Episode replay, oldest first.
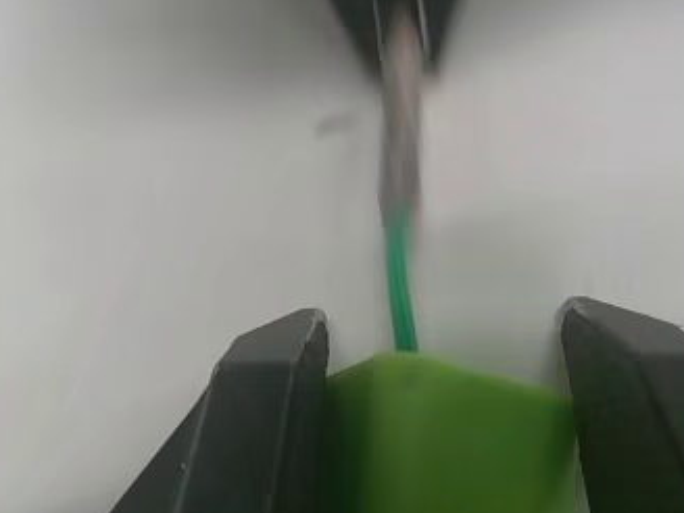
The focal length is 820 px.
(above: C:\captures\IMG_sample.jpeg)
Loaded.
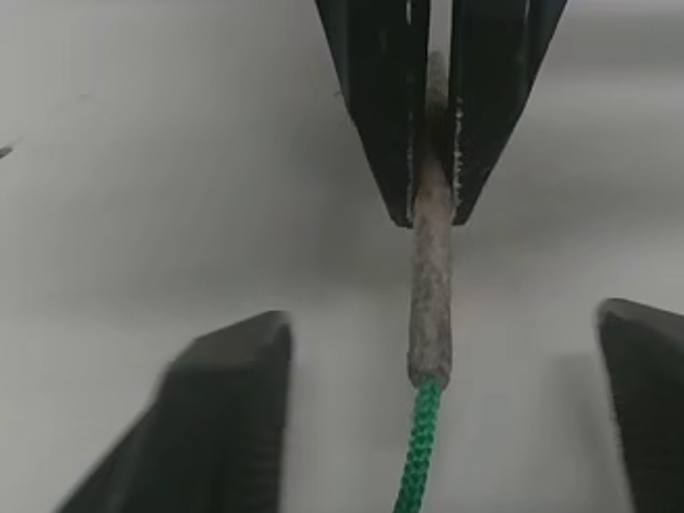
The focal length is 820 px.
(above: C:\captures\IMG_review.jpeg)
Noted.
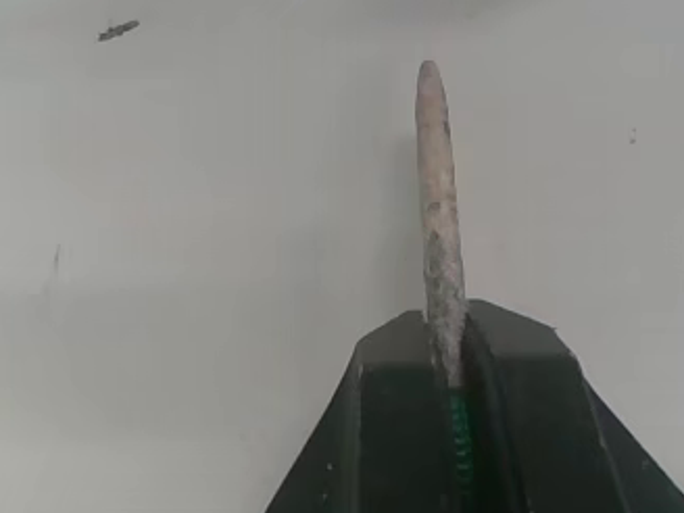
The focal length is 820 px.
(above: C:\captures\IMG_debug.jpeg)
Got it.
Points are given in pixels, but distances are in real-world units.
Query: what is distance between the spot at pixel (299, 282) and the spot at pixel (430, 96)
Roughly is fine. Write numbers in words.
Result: Three centimetres
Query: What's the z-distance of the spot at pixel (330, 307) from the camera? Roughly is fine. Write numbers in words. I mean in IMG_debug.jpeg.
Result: Twelve centimetres
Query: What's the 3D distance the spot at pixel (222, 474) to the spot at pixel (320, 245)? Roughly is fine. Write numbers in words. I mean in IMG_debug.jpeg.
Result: Four centimetres
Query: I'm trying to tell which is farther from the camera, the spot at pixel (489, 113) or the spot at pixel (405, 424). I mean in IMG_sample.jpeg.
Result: The spot at pixel (489, 113)
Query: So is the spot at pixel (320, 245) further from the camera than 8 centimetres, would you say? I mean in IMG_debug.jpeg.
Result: Yes
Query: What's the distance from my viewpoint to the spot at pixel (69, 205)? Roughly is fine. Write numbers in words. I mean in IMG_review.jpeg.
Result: Thirteen centimetres
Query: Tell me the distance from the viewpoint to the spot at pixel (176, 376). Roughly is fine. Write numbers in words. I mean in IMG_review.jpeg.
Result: Eight centimetres
